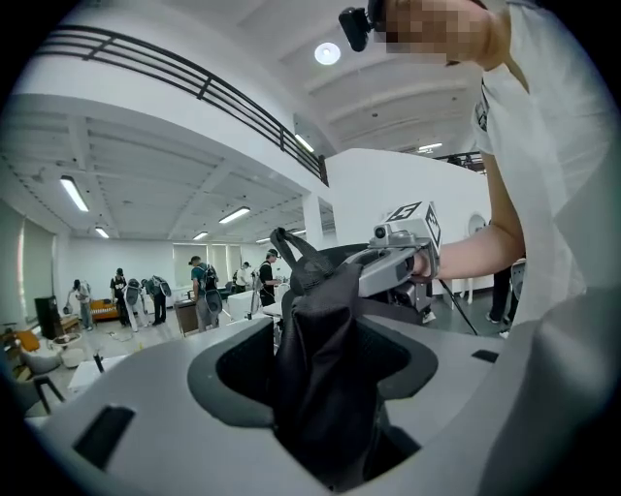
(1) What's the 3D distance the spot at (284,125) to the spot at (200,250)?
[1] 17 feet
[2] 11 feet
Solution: [1]
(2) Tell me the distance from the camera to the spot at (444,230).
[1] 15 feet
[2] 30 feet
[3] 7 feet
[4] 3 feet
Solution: [3]
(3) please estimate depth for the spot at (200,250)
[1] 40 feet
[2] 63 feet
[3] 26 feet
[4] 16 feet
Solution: [4]
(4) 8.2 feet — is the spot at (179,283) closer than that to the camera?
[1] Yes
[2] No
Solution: [2]
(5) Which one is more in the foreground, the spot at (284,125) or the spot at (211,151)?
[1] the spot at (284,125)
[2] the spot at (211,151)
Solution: [2]
